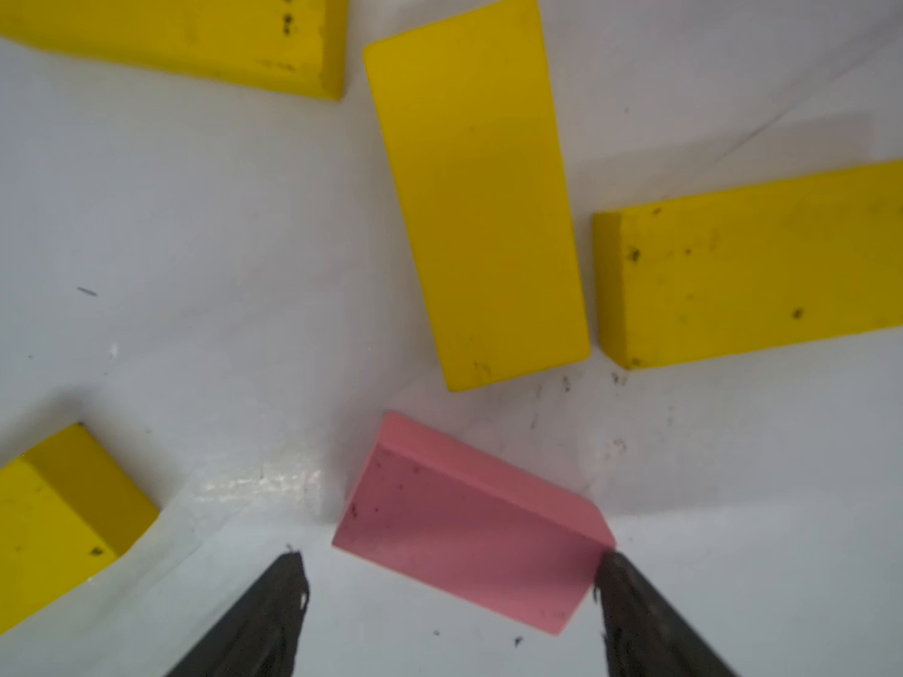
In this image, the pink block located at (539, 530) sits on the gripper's right.
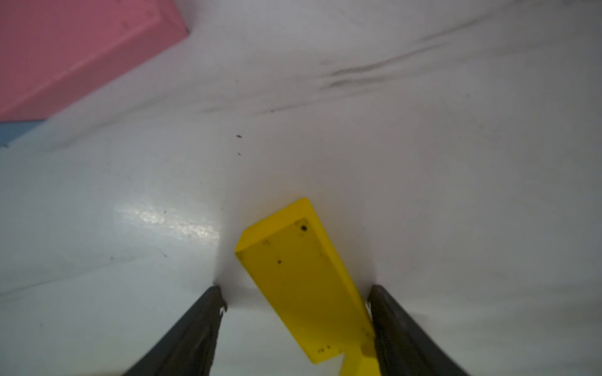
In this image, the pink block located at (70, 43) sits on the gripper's left.
